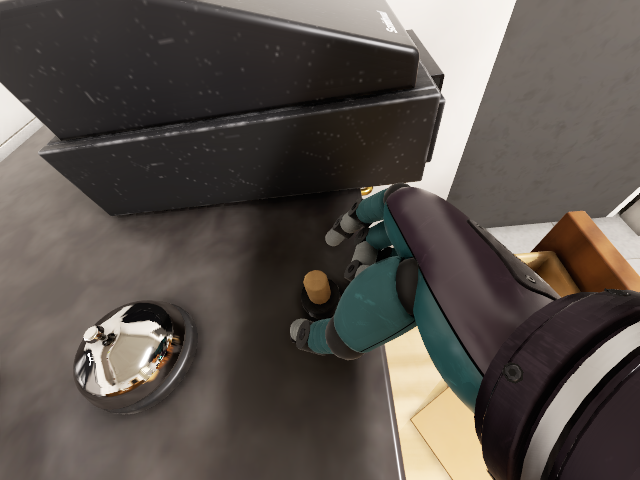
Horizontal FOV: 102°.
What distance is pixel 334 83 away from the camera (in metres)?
0.219

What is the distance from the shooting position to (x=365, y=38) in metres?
0.197

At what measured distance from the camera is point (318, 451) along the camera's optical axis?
0.168 metres

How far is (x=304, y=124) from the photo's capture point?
0.236m

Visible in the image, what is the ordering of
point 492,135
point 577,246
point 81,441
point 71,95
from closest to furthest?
point 81,441 < point 71,95 < point 577,246 < point 492,135

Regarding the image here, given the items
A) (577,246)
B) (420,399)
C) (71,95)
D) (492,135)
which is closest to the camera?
(71,95)

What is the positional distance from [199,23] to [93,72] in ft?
0.335

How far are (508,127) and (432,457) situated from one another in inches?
37.90

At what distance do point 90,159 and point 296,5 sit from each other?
0.246 m

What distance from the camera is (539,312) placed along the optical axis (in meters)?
0.062

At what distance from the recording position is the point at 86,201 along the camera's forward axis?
0.367 meters

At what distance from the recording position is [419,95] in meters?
0.219

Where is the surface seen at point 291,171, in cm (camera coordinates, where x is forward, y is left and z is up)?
(27.8, 3.1, 7.3)

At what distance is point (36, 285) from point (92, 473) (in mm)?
221

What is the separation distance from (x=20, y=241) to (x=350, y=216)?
0.437 m

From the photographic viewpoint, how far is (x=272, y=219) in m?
0.296

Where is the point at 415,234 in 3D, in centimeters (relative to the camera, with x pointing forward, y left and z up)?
(10.1, -3.7, 0.2)

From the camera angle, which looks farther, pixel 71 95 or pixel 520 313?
pixel 71 95

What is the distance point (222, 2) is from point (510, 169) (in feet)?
3.724

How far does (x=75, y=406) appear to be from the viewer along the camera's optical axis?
8.07 inches

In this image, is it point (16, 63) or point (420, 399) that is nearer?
point (16, 63)

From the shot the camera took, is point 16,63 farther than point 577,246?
No

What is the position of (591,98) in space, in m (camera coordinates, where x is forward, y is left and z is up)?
(0.779, -0.817, 0.426)
